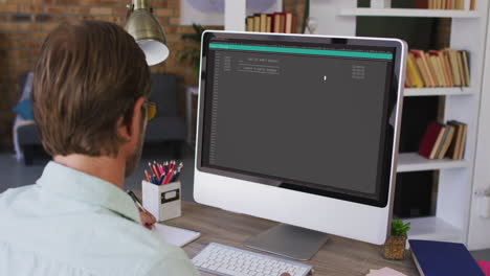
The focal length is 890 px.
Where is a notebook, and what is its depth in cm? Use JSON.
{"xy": [175, 234], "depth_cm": 212.3}
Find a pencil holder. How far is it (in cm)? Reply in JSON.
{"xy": [162, 200], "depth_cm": 222.7}
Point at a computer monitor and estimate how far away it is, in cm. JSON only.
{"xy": [301, 134], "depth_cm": 200.9}
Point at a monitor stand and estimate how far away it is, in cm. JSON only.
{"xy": [288, 242], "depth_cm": 207.1}
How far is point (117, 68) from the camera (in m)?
1.506
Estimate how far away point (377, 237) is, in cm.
194.1
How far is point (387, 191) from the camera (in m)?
1.922
